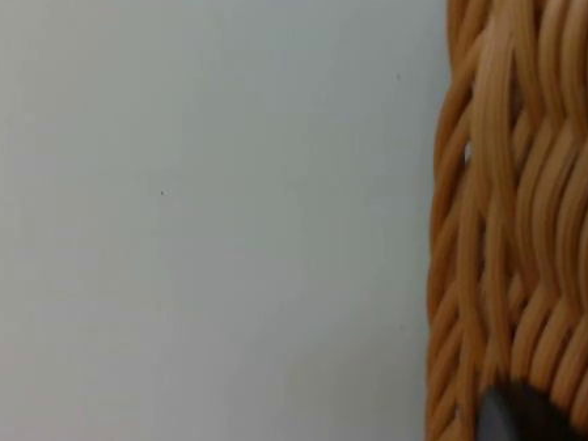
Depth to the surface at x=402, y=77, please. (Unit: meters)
0.250
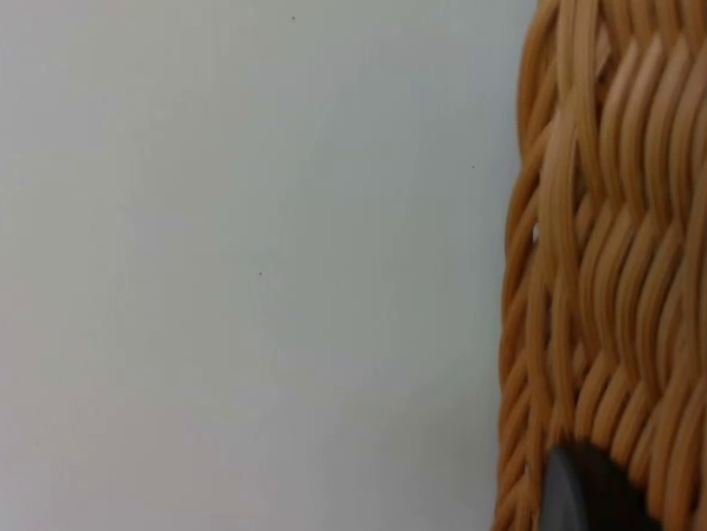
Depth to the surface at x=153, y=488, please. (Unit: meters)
0.217
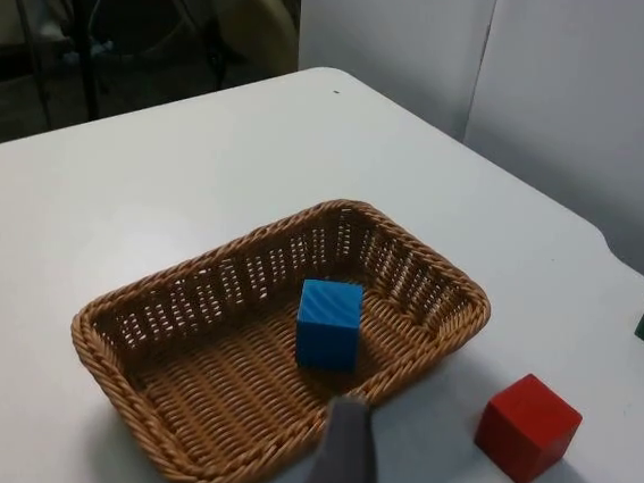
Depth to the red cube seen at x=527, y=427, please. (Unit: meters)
0.488
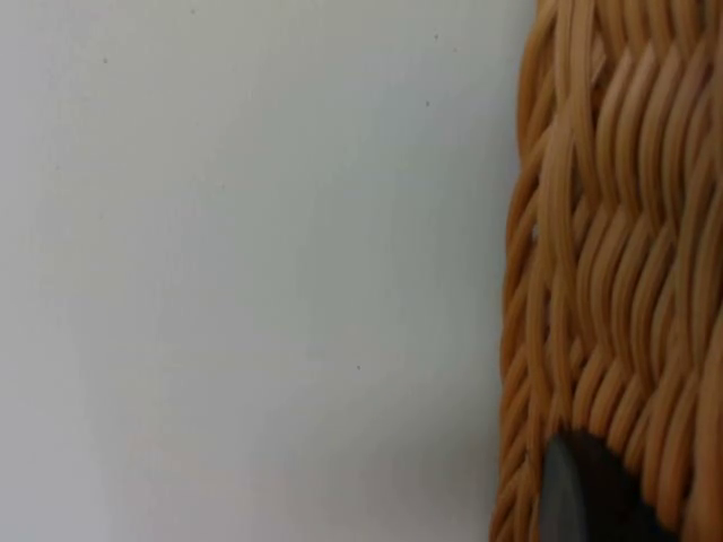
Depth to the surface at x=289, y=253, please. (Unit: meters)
0.174
